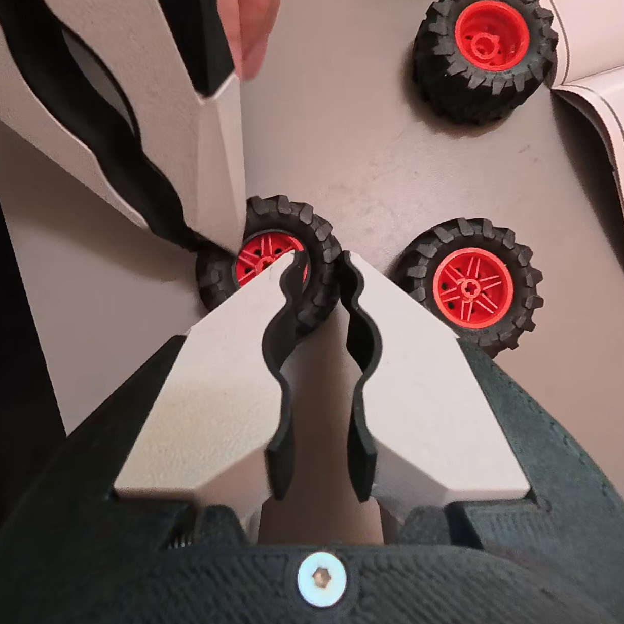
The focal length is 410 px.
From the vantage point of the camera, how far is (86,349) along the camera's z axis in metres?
0.17

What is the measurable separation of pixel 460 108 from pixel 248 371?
5.81 inches

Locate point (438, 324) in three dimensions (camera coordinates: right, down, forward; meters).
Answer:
(0.030, 0.003, 0.097)

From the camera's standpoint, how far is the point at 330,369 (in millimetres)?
171

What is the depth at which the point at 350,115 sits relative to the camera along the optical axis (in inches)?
7.04

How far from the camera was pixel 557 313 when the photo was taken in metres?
0.18

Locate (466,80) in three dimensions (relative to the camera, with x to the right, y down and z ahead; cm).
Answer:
(6.1, -9.2, 15.5)

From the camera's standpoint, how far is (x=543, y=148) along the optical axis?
0.593ft

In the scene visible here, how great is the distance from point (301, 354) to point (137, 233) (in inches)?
3.36

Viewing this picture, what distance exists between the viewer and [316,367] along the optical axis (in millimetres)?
171

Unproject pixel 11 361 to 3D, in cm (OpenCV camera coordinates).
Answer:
(-15.0, 2.4, 21.0)

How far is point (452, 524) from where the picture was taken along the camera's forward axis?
64 millimetres

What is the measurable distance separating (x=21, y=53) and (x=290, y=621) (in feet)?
0.40

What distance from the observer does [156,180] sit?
127mm

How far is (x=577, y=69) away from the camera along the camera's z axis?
0.18m
